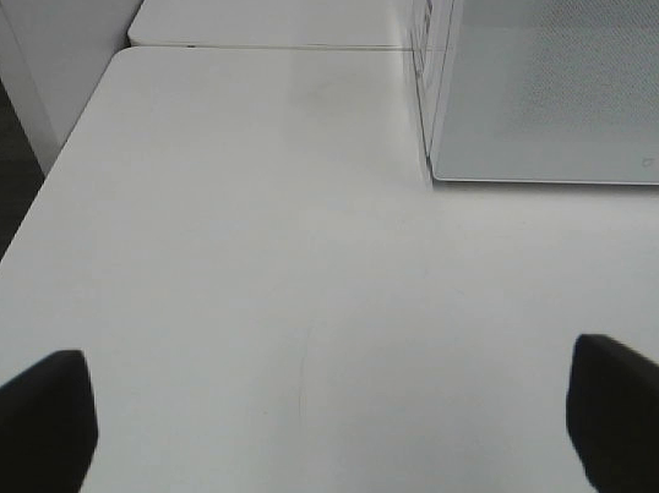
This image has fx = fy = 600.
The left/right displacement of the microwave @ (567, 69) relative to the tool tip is 18 cm right.
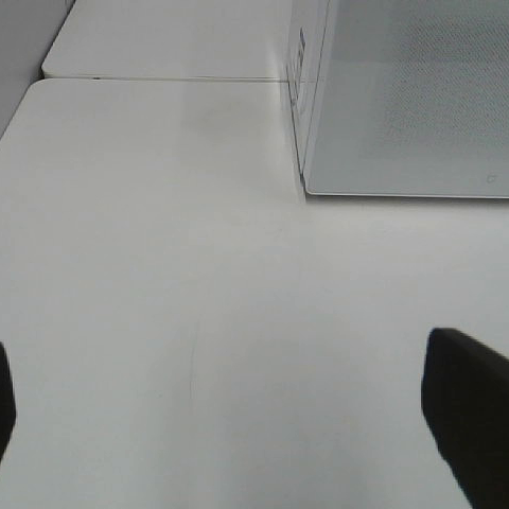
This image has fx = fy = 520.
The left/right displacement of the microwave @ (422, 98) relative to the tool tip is 18 cm right.
